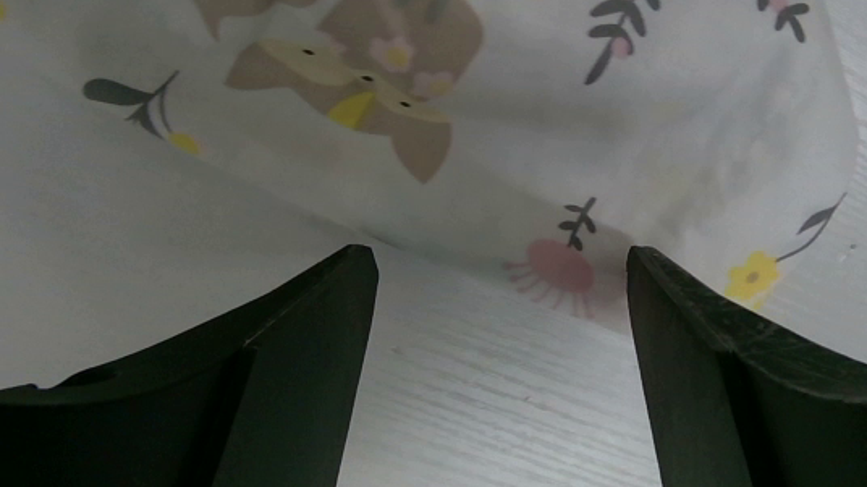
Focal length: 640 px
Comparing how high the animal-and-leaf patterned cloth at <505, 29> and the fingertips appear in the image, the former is higher.
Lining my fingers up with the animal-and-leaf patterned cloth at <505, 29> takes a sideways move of 0.3 cm right.
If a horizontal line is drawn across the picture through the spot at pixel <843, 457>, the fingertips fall above it.
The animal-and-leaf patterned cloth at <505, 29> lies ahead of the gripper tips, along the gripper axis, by 1.7 cm.
